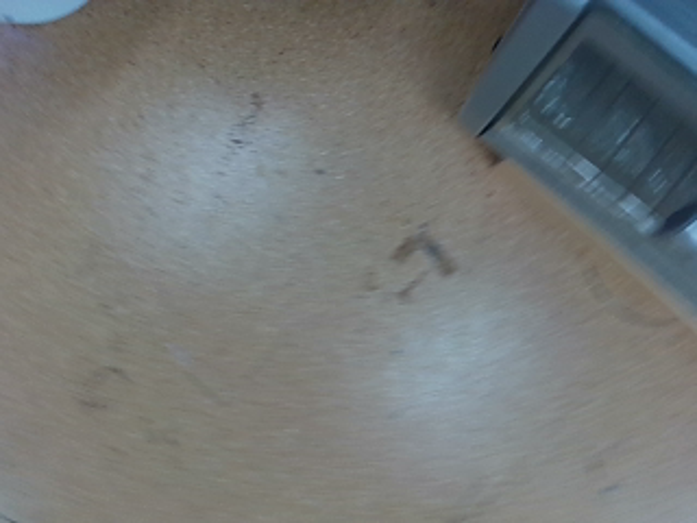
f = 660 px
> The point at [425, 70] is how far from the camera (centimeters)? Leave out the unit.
49.4
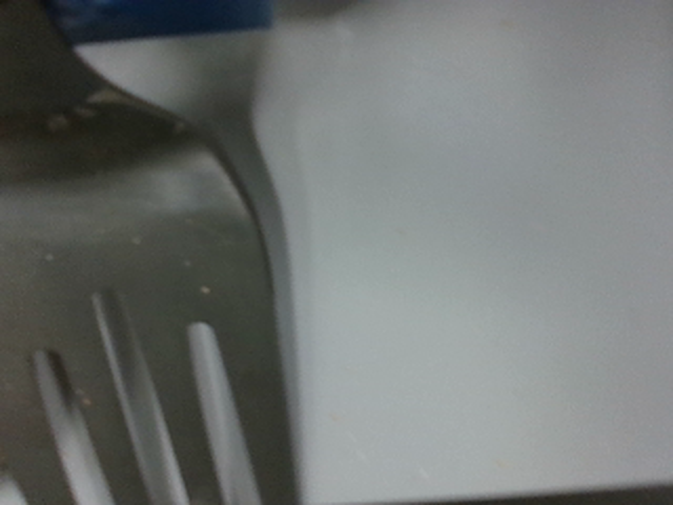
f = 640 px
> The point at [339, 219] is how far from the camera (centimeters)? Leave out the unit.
8.9
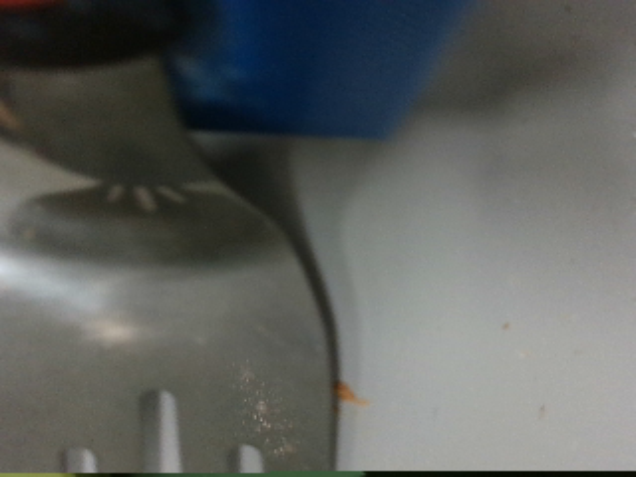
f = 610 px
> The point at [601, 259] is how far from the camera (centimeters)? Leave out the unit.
7.6
